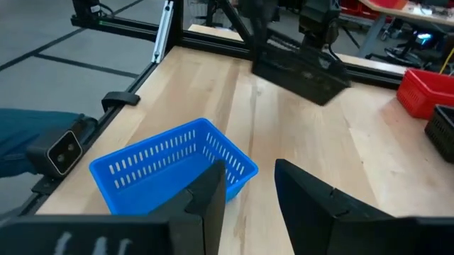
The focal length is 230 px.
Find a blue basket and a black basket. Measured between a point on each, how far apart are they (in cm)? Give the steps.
Blue basket: at (142, 173), depth: about 29.0 cm
Black basket: at (438, 129), depth: about 42.5 cm
Gap in the image plane: about 50.4 cm
Depth gap = 42.5 - 29.0 = 13.5 cm
Total distance = sqrt(gap in the image plane^2 + depth gap^2) = sqrt(50.4^2 + 13.5^2) = 52.2 cm
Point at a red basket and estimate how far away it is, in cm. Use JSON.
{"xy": [426, 88], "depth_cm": 47.2}
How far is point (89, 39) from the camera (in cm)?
244.7
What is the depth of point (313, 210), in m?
0.068
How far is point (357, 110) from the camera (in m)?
0.497
